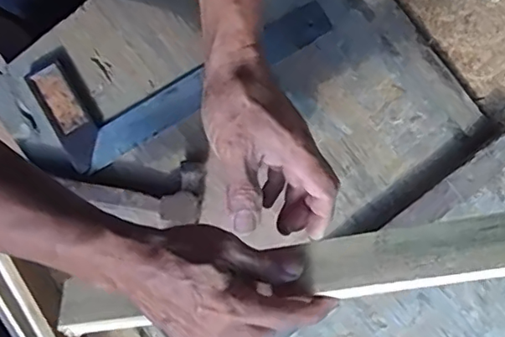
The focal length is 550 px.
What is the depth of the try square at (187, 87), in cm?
57.8
